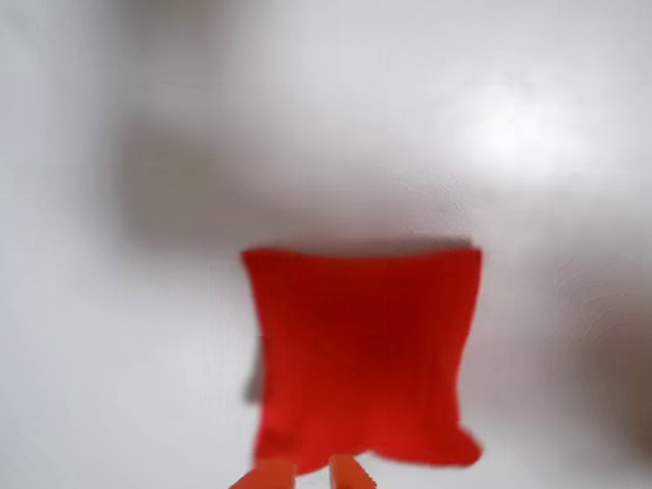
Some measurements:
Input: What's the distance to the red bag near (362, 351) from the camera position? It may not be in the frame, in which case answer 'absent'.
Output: Around 0.19 metres
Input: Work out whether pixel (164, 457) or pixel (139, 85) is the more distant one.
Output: Pixel (164, 457)
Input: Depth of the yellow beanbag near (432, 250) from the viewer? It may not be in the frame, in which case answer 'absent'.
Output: absent
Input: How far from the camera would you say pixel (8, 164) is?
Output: Around 0.17 metres
